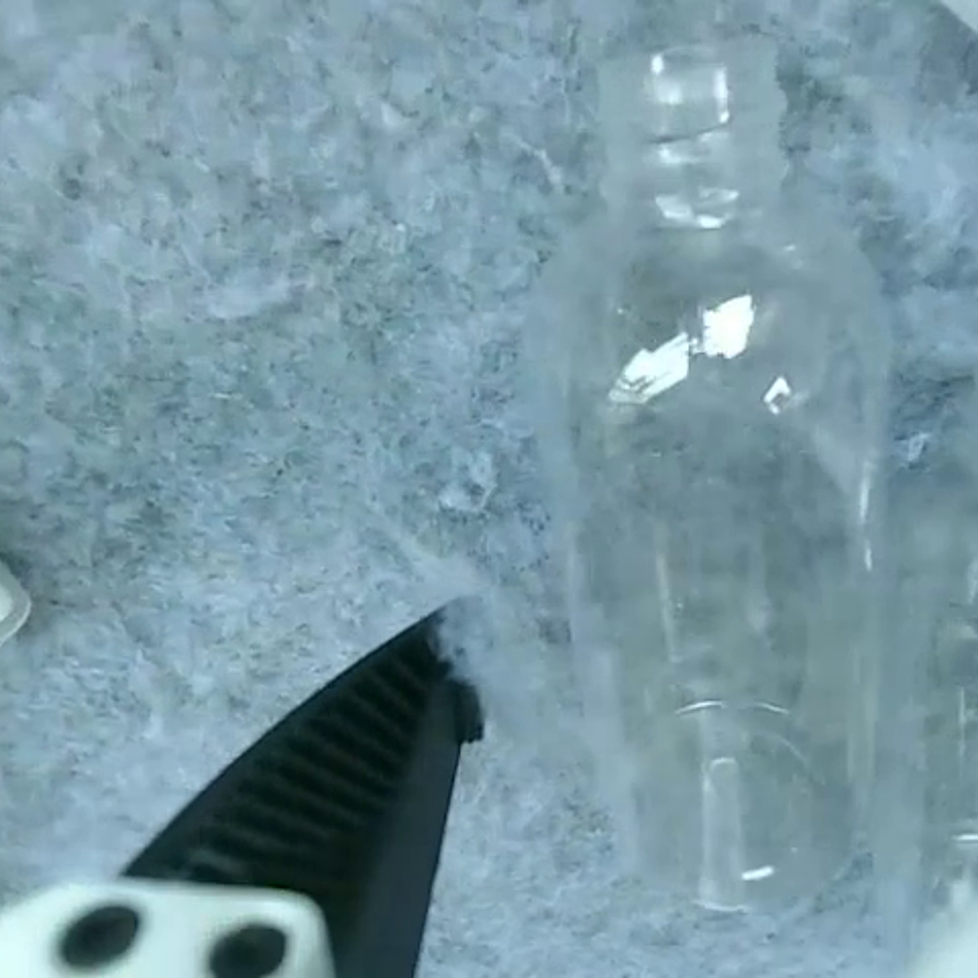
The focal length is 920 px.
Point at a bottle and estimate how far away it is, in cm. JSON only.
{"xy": [714, 355], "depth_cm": 11.5}
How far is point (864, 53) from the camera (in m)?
0.110
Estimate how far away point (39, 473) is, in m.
0.144
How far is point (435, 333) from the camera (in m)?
0.130
